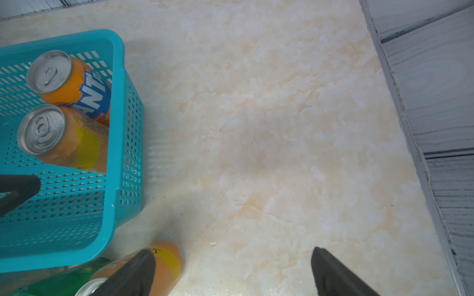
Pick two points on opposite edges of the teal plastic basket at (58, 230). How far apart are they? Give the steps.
Real size ≈ 26.3 cm
Edges: (71, 34), (71, 264)
Apparent size = 264 − 34 = 230 px
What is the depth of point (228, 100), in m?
0.295
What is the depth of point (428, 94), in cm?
26.8
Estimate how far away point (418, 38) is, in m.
0.287
